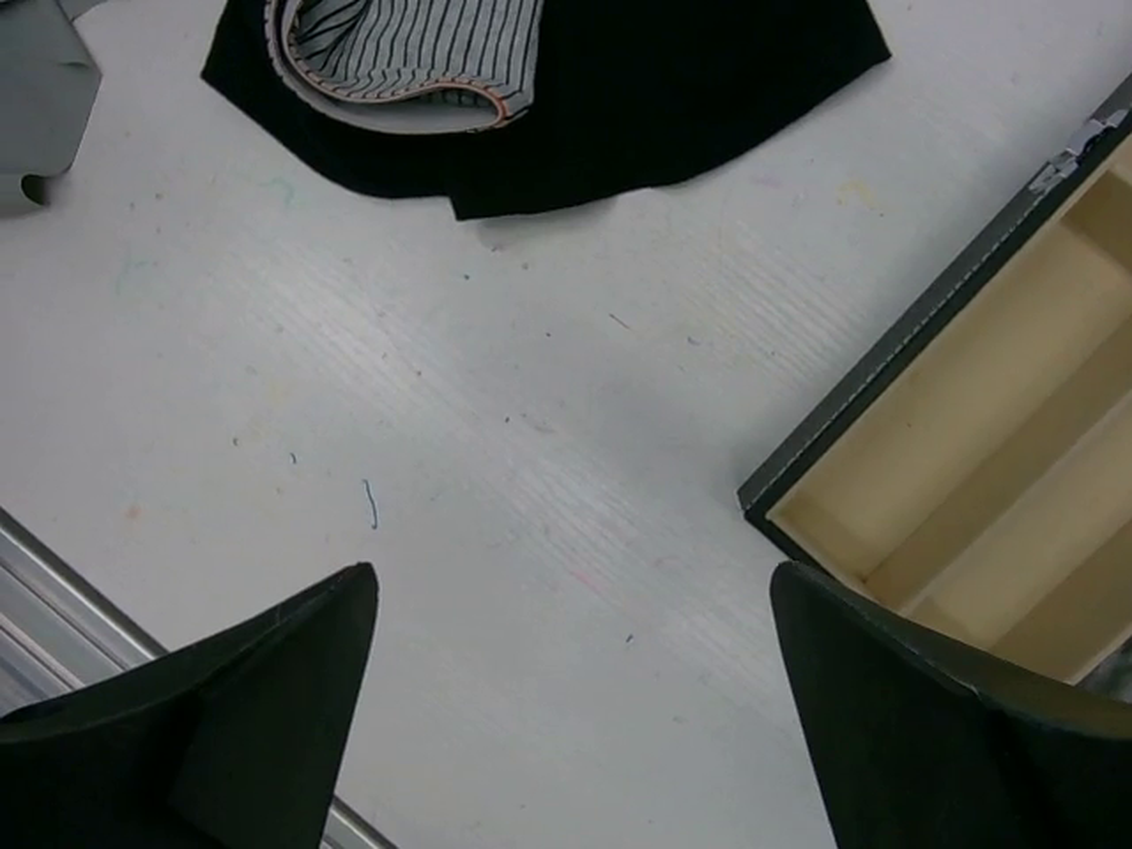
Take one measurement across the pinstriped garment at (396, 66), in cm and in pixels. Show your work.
Actual size ≈ 10.8 cm
Edges: (275, 66), (535, 66)
Size in pixels = 535 - 275 = 260 px
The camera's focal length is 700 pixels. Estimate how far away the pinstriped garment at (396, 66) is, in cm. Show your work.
Depth = focal length · actual size / size in pixels = 700 · 10.8 / 260 = 29.1 cm
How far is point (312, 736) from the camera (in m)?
0.111
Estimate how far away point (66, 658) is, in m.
0.359
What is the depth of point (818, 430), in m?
0.265
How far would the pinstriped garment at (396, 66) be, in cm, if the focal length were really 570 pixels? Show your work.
Depth = focal length · actual size / size in pixels = 570 · 10.8 / 260 = 23.7 cm
